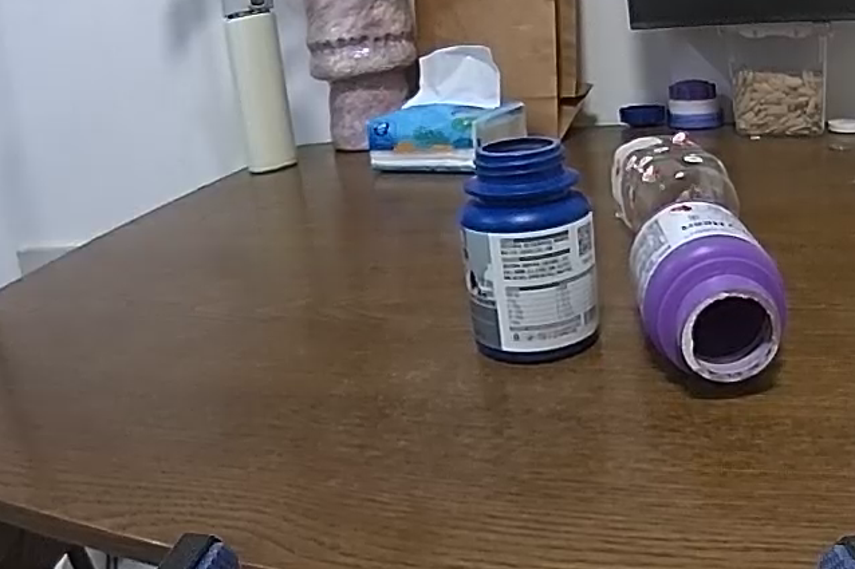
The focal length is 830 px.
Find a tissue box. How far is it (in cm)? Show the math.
Position in the image: (418, 138)
Edge pixels: (367, 139), (522, 135)
Apparent size = sqrt((522 - 367)^2 + (139 - 135)^2) = 155 px
Actual size: about 15.8 cm
Distance = focal length * actual size / apparent size = 830 * 15.8 / 155 = 84.6 cm
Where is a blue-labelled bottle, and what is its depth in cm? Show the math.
Position in the image: (523, 222)
Edge pixels: (518, 138), (540, 360)
Apparent size = sqrt((540 - 518)^2 + (360 - 138)^2) = 223 px
Actual size: about 10.3 cm
Distance = focal length * actual size / apparent size = 830 * 10.3 / 223 = 38.3 cm
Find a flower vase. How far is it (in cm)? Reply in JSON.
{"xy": [358, 18], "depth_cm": 89.8}
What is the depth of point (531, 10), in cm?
86.1
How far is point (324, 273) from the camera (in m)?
0.553
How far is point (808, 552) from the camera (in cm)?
24.4
